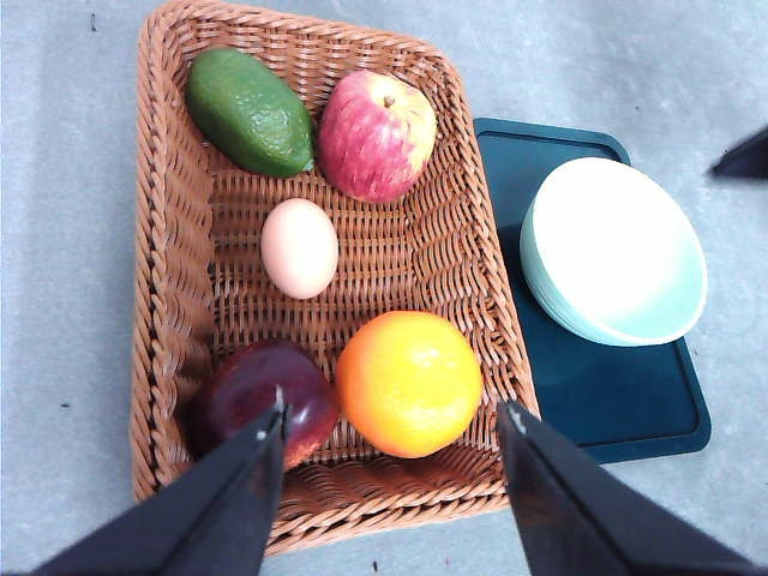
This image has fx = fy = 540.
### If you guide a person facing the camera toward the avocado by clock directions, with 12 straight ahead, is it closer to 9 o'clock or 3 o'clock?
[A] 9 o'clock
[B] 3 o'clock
[B] 3 o'clock

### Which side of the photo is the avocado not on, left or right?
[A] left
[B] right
[B] right

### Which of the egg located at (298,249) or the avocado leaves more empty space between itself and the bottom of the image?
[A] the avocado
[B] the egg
[A] the avocado

